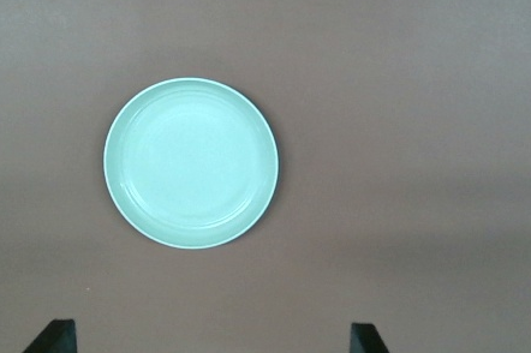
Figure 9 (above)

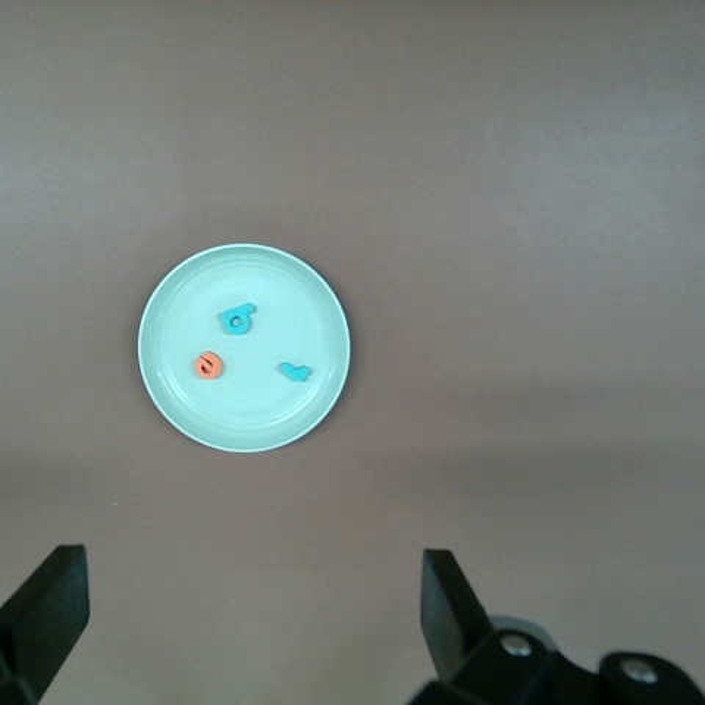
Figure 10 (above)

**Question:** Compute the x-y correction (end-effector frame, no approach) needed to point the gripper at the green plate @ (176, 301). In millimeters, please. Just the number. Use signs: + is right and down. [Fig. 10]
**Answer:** [-100, -66]

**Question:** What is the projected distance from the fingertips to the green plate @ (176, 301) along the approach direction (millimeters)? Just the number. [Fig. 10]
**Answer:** 388

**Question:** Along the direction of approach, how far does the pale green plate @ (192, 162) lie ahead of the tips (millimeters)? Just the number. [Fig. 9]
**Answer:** 390

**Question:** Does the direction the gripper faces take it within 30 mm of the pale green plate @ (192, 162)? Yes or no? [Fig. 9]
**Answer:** No

